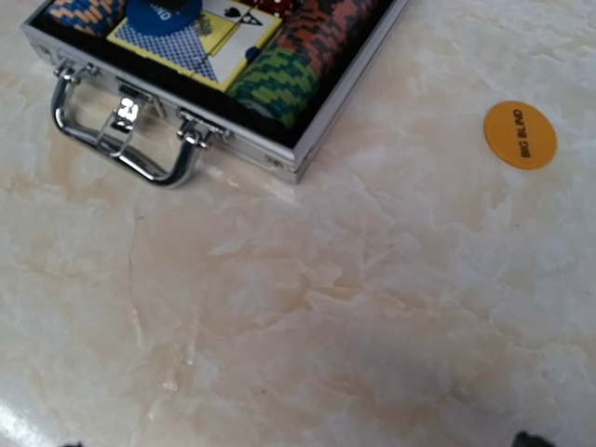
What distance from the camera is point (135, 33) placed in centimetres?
27.3

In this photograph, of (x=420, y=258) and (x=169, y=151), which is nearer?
(x=420, y=258)

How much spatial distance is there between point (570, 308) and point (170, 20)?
11.37 inches

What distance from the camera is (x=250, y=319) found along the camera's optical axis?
0.238 m

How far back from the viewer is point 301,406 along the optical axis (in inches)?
8.76

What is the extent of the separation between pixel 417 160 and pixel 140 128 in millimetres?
166

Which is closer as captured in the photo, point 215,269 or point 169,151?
point 215,269

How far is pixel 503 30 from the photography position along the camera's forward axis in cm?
31.2

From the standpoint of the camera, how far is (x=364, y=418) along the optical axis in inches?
8.68

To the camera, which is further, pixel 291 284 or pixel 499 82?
pixel 499 82

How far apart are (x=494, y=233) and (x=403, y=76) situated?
115mm

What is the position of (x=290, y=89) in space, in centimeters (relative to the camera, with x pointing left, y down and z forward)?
(0.2, -6.9, 23.9)

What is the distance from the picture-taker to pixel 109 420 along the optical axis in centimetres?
21.8

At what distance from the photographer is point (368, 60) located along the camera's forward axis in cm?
28.3

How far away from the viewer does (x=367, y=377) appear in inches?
8.96

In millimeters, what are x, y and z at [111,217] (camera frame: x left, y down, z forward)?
(102, -4, 256)

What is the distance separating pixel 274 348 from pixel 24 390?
13.4cm
